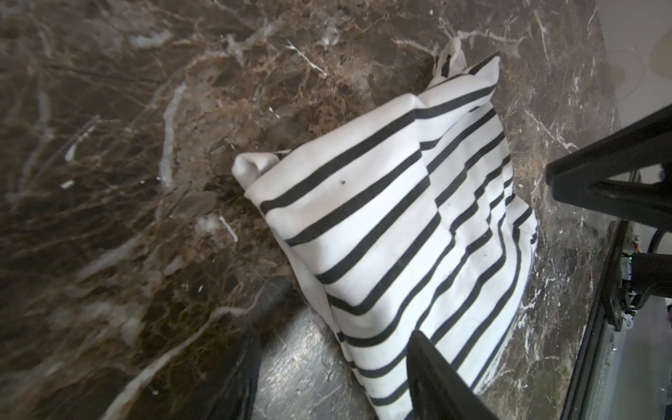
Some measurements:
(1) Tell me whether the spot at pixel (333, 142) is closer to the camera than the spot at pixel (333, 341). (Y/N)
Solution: Y
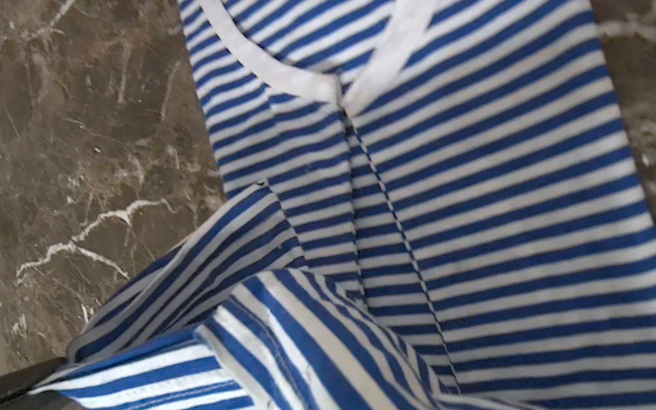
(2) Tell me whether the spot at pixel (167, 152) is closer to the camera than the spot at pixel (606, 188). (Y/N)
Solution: N
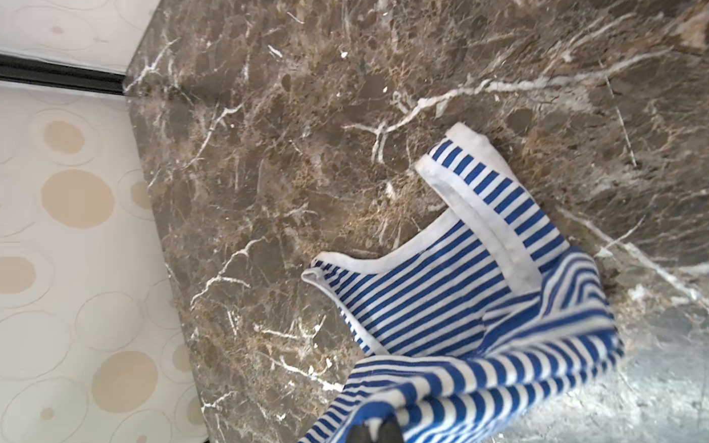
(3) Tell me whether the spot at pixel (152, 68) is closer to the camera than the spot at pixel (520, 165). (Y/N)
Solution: N
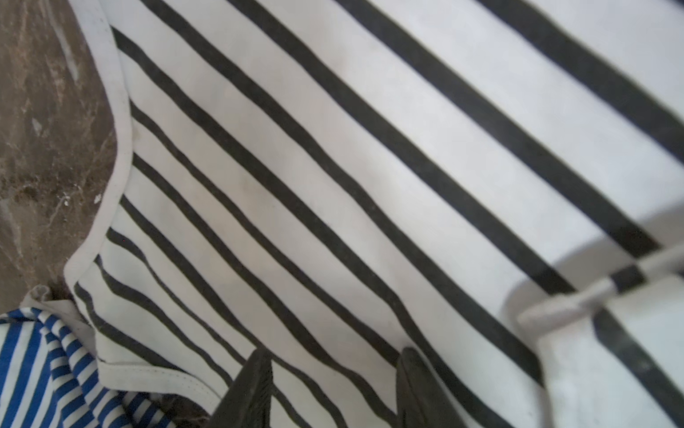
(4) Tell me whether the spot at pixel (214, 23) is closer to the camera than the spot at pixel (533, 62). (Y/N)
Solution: N
